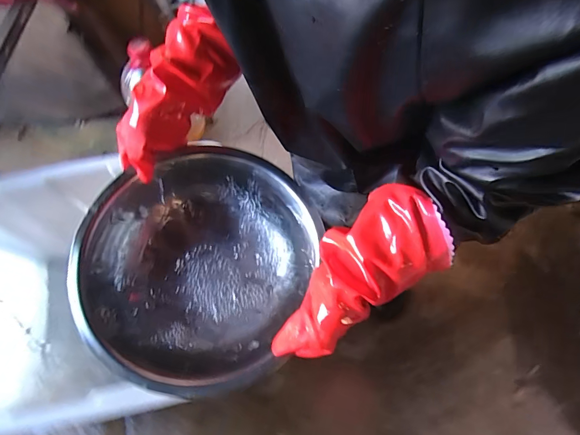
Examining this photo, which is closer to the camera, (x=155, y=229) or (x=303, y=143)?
(x=303, y=143)

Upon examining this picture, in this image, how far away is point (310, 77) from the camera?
12.58 inches

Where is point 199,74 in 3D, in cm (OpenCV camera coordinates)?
(-11.2, -17.7, 44.5)

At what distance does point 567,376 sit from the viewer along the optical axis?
1.046 meters

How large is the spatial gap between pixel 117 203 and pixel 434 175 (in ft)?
1.415

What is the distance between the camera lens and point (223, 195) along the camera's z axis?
0.566 m

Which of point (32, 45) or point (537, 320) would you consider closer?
point (32, 45)

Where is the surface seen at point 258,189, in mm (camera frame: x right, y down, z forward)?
(-49, -44, 563)

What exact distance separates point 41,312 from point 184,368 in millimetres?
713

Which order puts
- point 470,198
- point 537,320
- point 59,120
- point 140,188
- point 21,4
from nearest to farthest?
1. point 470,198
2. point 140,188
3. point 21,4
4. point 537,320
5. point 59,120

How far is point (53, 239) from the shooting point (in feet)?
3.363

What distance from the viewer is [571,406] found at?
1.005 meters

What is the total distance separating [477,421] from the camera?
1012 millimetres

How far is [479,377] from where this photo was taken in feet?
3.531

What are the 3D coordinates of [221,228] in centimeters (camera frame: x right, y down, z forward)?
(-11.2, 1.8, 58.4)

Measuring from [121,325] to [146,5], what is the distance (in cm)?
92.3

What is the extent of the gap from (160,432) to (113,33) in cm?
114.2

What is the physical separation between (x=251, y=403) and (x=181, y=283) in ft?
2.193

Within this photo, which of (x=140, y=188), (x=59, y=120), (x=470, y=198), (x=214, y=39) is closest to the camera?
(x=470, y=198)

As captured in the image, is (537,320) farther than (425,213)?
Yes

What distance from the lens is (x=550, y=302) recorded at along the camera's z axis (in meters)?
1.150

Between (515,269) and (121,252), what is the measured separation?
1.210 meters

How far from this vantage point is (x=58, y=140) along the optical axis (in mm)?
1412
